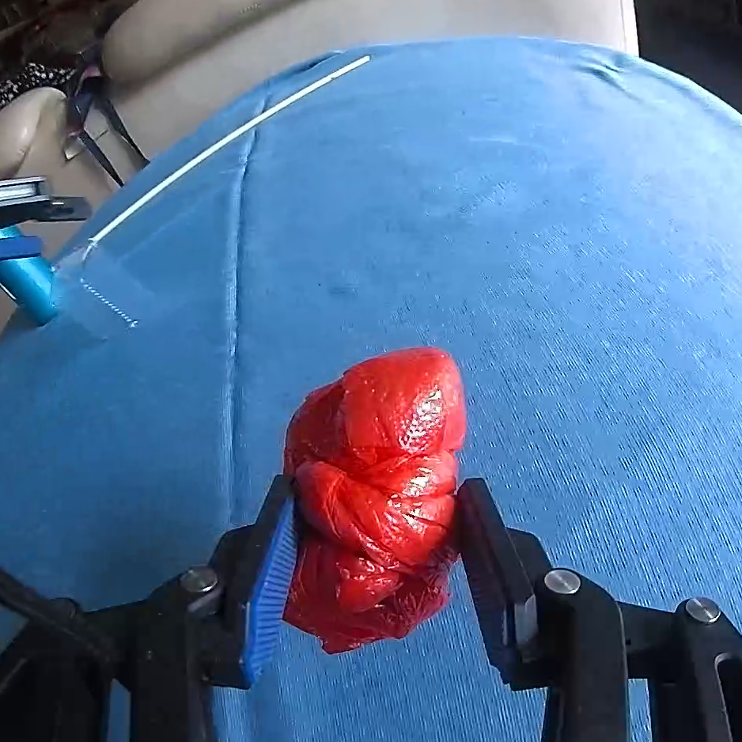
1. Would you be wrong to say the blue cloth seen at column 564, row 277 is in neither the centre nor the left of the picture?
No.
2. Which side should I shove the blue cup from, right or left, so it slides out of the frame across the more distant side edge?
Left.
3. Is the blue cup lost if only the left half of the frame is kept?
No.
